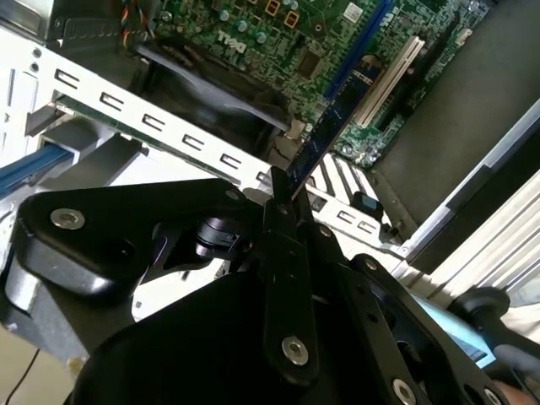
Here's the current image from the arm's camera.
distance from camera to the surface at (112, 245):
7cm
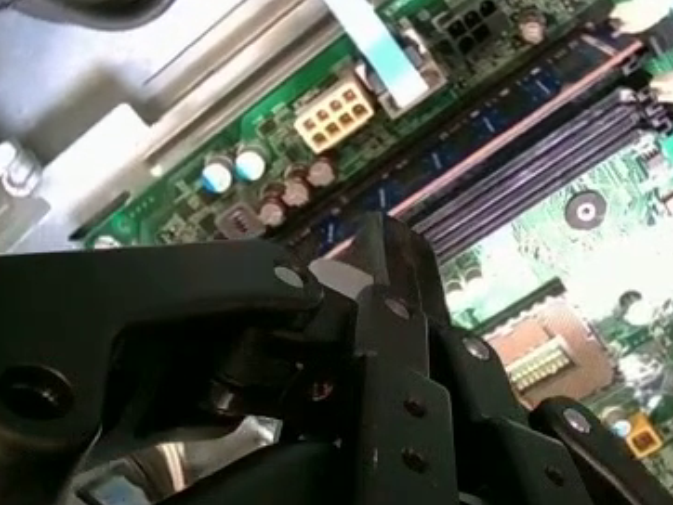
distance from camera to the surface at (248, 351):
10cm
